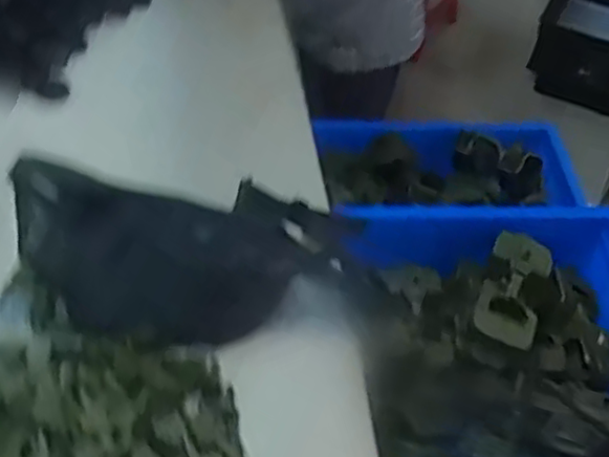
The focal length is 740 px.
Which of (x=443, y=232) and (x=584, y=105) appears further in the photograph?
(x=584, y=105)

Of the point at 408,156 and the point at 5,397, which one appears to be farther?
the point at 408,156

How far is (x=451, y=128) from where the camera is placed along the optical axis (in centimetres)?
133.2

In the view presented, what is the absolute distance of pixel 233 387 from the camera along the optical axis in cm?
66.4

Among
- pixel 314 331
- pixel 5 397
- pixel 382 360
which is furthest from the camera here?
pixel 382 360

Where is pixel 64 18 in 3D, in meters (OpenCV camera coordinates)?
(-0.331, -0.290, 1.034)

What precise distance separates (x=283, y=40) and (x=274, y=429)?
2.174 feet

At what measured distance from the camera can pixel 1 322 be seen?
0.736 meters

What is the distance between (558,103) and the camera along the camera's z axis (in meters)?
2.190

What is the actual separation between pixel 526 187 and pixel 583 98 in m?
0.934

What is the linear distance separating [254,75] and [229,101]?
0.054m

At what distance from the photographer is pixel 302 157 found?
41.82 inches

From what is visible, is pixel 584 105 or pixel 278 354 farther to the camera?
pixel 584 105

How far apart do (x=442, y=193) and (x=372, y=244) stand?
41.9 cm

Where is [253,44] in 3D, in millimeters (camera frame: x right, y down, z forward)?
(-76, -272, 1097)

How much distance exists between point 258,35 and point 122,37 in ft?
0.642

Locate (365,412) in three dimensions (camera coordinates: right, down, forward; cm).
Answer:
(5.8, 17.5, 70.2)

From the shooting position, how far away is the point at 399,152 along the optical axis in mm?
1323

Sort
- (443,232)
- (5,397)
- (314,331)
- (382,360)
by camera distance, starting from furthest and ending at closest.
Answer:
(443,232) > (382,360) > (314,331) > (5,397)

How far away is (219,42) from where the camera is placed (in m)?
1.088

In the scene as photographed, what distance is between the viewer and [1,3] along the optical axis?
1.010 metres

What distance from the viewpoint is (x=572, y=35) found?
197.2cm

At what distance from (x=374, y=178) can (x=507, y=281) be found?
0.441 metres
